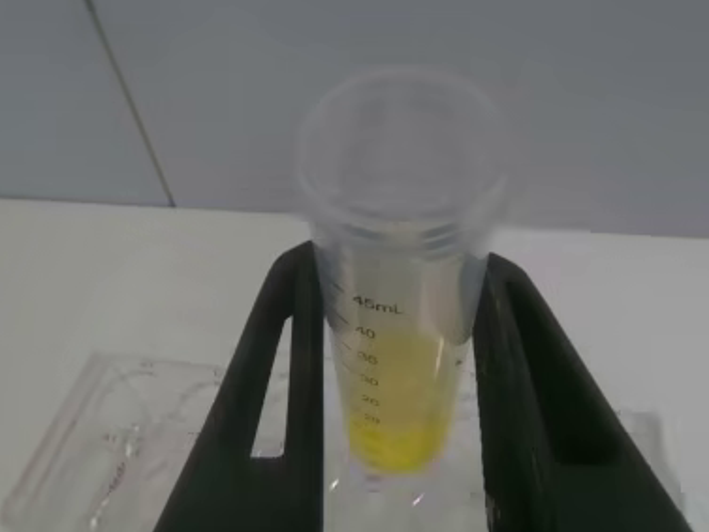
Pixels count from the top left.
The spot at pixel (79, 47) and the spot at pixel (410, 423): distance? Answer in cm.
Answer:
33.8 cm
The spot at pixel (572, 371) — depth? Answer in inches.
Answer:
3.6 in
